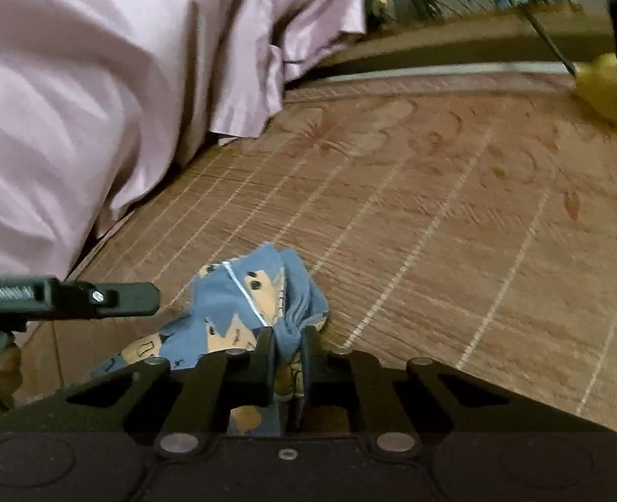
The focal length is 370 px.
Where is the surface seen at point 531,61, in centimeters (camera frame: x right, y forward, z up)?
(21.5, 26.6, 17.7)

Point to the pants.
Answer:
[235,317]

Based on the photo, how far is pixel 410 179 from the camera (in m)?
0.26

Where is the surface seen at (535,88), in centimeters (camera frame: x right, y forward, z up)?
(19.7, 24.9, 13.8)

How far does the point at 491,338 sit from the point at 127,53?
0.45 m

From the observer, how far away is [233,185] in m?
0.41

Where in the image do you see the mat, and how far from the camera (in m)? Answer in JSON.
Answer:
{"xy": [457, 228], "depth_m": 0.207}

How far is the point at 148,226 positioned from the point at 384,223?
34.1 cm

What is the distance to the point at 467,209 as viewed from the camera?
212mm

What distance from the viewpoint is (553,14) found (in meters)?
0.22

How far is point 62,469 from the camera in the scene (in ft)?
0.14

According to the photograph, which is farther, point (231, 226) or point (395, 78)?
point (395, 78)

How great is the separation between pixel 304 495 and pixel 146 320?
0.31 meters

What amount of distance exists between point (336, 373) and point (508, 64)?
0.35 meters

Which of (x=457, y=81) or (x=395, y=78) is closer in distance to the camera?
(x=457, y=81)

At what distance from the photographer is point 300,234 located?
0.922 feet

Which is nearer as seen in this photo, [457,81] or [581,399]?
[581,399]

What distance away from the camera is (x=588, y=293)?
13.8 centimetres

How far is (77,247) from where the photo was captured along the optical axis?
491 millimetres
